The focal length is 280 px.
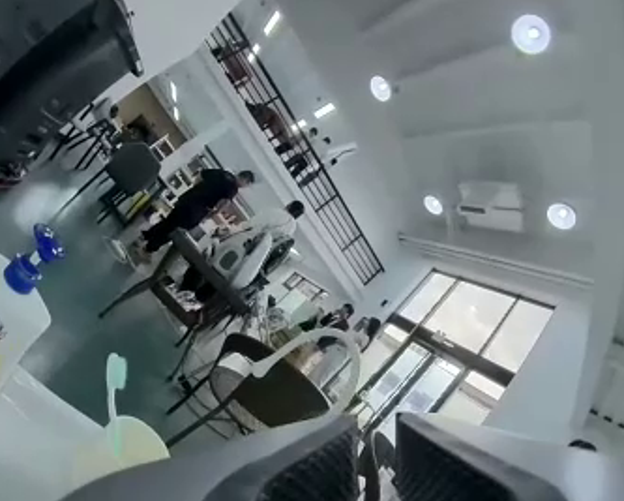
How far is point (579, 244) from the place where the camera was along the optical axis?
12.627 feet

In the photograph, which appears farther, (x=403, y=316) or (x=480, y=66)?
(x=403, y=316)

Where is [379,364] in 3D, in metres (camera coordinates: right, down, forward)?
(1.407, 2.505, 5.699)

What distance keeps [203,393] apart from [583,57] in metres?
2.841

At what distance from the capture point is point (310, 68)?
6.473m

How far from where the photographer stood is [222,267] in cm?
168.2

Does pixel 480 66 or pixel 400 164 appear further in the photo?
pixel 400 164

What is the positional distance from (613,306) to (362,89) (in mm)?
6704

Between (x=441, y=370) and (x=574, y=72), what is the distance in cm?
565.0

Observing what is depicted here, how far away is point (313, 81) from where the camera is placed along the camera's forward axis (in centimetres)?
676.4

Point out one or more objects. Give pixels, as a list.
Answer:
- cup [135,445]

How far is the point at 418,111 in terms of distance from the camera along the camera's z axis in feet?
18.637

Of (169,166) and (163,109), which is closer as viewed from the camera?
(169,166)

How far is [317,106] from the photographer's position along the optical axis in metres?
7.092

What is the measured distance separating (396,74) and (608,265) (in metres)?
6.019

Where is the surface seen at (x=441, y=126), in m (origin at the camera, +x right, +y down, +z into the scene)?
(2.659, -2.751, 5.440)

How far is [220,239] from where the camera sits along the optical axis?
174.5 centimetres

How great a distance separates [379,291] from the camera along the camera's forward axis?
7.064 metres
